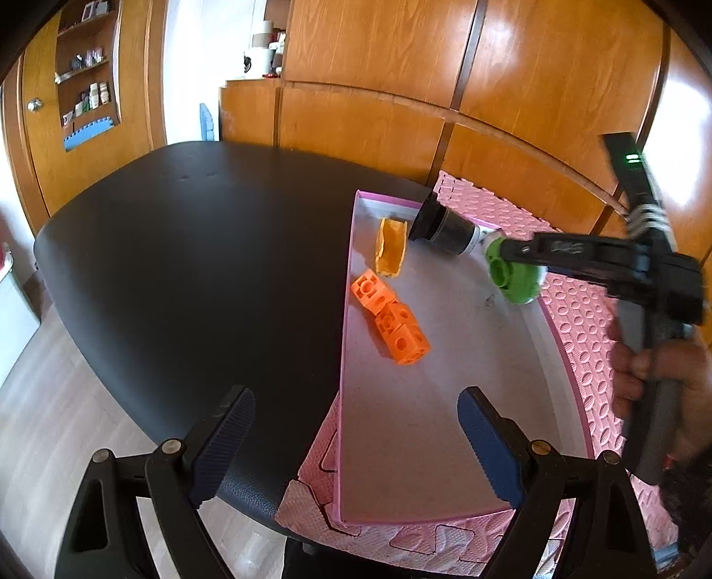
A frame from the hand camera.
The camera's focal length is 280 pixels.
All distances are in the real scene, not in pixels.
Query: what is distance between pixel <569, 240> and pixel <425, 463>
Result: 0.158 m
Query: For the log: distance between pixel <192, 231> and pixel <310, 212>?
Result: 0.163 m
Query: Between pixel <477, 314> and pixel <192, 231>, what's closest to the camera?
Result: pixel <477, 314>
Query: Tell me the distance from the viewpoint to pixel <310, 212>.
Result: 0.372 m
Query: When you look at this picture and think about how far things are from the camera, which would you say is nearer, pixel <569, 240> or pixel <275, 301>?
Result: pixel <569, 240>
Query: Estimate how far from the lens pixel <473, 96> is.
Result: 0.394 m
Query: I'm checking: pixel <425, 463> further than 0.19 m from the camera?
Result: no
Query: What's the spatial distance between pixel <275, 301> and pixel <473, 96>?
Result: 0.493 m
